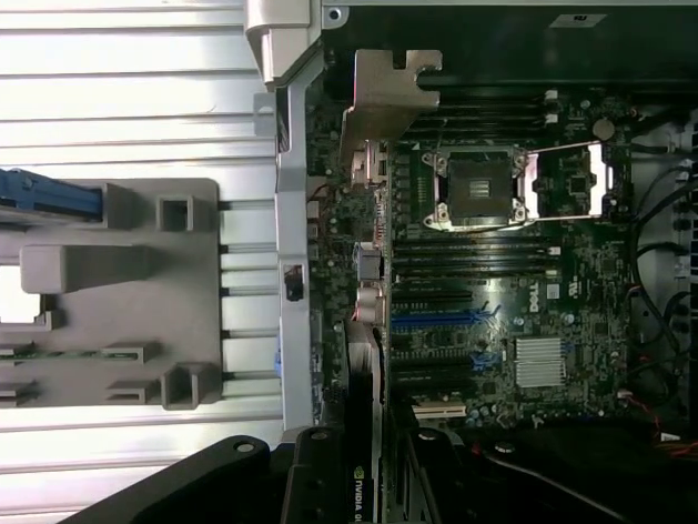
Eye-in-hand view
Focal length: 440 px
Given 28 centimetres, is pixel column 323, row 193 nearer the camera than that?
no
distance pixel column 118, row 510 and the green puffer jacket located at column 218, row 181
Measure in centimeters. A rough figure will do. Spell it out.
not in the image
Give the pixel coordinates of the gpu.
column 364, row 362
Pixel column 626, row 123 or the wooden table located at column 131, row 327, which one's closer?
wooden table not visible
